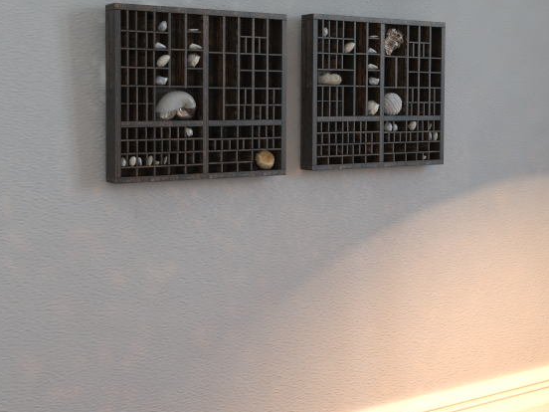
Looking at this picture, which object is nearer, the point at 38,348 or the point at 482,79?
the point at 38,348

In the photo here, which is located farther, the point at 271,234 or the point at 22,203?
the point at 271,234

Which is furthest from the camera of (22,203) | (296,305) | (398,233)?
(398,233)

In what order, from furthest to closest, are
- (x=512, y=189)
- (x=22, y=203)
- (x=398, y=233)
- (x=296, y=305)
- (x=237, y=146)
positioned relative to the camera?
1. (x=512, y=189)
2. (x=398, y=233)
3. (x=296, y=305)
4. (x=237, y=146)
5. (x=22, y=203)

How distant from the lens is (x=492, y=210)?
2768mm

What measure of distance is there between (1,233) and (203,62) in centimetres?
61

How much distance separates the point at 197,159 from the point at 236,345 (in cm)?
49

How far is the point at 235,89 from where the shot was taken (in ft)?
7.18

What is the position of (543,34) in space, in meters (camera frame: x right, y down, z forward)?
(0.89, -0.57, 2.86)

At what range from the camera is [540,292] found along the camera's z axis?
9.52ft

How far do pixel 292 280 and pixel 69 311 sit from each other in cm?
61

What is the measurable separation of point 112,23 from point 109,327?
2.33 ft

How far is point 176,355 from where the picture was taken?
2.21 meters

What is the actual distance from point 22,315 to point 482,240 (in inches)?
56.3

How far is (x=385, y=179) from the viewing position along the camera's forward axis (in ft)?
8.31

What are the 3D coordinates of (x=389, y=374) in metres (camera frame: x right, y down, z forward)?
(0.33, 0.48, 2.58)

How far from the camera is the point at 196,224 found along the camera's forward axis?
222 cm

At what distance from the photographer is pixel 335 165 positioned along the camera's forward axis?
236 centimetres

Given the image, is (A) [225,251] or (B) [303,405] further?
(B) [303,405]

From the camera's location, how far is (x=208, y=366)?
7.41ft

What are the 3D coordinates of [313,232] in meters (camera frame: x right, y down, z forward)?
(0.11, 0.07, 2.41)

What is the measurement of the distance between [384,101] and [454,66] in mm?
335

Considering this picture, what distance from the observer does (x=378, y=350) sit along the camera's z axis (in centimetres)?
255
